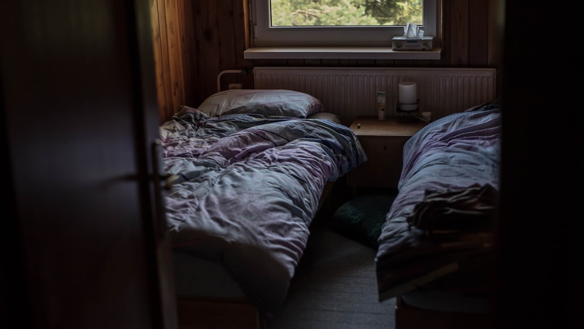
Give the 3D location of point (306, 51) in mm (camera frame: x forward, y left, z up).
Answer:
(4156, -87, 683)

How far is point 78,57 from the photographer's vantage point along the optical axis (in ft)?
3.90

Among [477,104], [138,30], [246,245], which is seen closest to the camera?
[138,30]

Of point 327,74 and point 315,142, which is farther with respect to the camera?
point 327,74

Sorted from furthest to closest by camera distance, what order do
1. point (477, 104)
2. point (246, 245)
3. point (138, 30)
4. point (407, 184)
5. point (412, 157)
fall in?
point (477, 104) → point (412, 157) → point (407, 184) → point (246, 245) → point (138, 30)

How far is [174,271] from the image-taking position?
2291 millimetres

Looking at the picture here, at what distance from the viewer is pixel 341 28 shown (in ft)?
14.0

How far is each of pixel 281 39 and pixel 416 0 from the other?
2.86 ft

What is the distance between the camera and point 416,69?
4066mm

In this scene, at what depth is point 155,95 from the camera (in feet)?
4.75

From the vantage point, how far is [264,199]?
259cm

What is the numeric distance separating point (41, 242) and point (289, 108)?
279 centimetres

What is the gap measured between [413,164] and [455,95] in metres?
0.93

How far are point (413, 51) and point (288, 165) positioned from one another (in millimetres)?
1383

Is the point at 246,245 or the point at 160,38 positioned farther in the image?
the point at 160,38

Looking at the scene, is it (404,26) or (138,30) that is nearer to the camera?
(138,30)

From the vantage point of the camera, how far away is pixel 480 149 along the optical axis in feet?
10.4

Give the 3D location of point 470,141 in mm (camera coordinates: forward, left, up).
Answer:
(3312, -865, 110)

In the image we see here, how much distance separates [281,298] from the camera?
2213mm

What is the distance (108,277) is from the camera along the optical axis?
4.26 ft

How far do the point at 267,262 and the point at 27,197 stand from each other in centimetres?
125

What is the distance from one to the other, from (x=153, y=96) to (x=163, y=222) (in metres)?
0.27

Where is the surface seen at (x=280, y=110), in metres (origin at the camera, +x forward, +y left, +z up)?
(3.83, 0.06, 0.30)
